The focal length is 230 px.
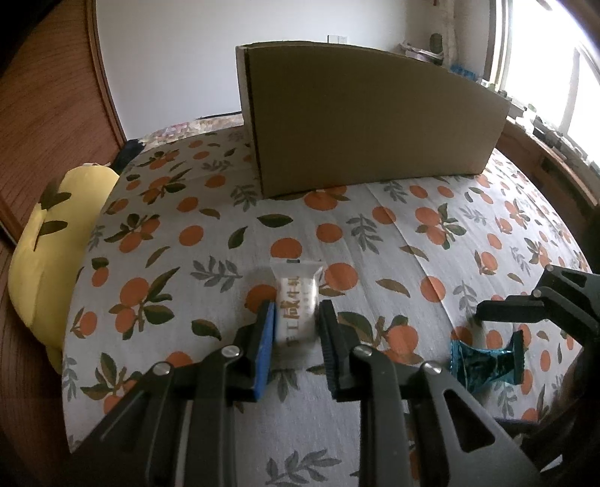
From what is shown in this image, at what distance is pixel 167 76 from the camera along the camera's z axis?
3.952 ft

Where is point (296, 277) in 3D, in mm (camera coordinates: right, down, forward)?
(-1, 16, 131)

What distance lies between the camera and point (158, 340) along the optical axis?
115mm

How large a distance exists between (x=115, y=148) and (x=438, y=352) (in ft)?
3.80

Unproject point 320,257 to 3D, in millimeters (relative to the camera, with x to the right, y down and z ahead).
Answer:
(15, 6, 154)

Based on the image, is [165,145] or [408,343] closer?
[408,343]

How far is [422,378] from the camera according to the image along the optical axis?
0.06m

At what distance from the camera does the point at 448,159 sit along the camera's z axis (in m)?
0.20

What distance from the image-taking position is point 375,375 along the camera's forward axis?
2.52 inches

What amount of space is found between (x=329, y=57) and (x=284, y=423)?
20.7cm

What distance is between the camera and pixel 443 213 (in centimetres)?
18.5

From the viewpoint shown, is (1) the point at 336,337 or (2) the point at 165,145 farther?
(2) the point at 165,145

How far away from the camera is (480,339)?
0.11 meters

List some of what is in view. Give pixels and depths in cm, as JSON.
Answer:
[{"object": "cardboard box", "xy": [371, 124], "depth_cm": 15.4}, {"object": "orange-print tablecloth", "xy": [394, 232], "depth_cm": 16.9}, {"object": "white candy packet", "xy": [296, 300], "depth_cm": 11.9}]

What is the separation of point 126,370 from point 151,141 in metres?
1.05

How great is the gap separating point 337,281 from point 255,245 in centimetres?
6.2

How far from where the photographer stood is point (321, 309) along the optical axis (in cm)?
11.2

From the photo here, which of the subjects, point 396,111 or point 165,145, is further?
point 165,145
